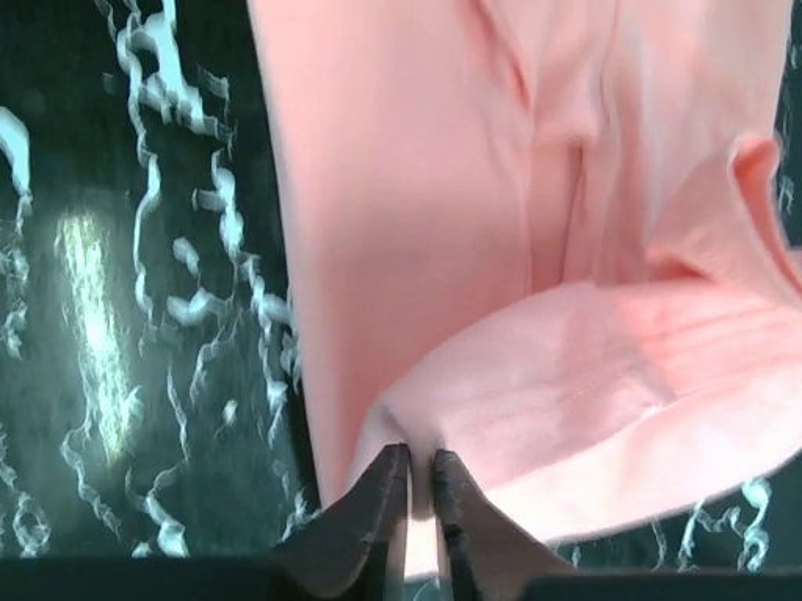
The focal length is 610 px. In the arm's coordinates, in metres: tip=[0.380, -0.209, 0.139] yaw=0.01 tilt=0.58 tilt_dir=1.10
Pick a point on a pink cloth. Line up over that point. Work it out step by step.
Pink cloth: at (636, 379)
Going straight down, the gripper lands at: (340, 329)
Gap right in the image ≈ 0.079 m
Gap up in the image ≈ 0.004 m
Image right, in the arm's axes = (cos(yaw), sin(yaw)) = (cos(0.01), sin(0.01)) = (1.000, 0.010)
Image up, in the arm's axes = (-sin(yaw), cos(yaw)) = (-0.010, 1.000)
Move = gap right · image right + gap up · image up = 0.079 · (1.000, 0.010) + 0.004 · (-0.010, 1.000) = (0.079, 0.005) m
Target = tip + move = (0.380, -0.209) + (0.079, 0.005) = (0.459, -0.204) m
Length of the move = √(0.079² + 0.005²) = 0.079 m
Already lined up (within 0.02 m)? 0.079 ≥ 0.02, so no
